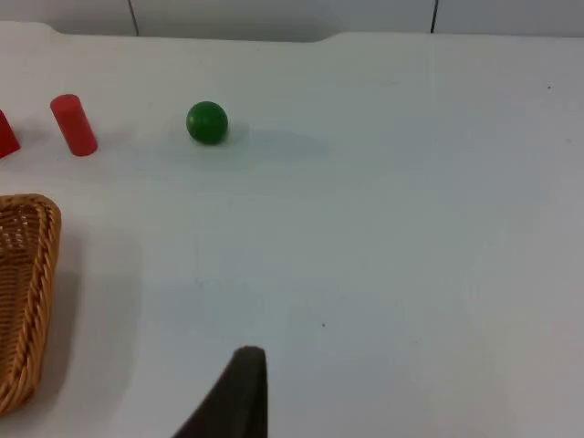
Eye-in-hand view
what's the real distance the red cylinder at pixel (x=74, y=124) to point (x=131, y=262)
172 mm
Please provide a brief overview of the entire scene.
The photo shows a pale, mostly empty tabletop with a few small coloured objects near its far left portion. A brown woven basket is partly visible at the left edge, and a dark shape, probably part of the gripper, enters from the bottom.
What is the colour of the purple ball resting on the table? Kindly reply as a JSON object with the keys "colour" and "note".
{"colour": "green", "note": "The ball on the table is green, not purple."}
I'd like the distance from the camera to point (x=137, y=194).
554 mm
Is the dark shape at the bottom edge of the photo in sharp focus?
No, the dark shape appears blurred.
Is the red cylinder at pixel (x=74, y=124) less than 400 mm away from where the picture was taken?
no
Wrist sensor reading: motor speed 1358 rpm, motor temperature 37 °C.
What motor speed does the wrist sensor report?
1358 rpm
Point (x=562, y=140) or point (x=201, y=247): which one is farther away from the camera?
point (x=562, y=140)
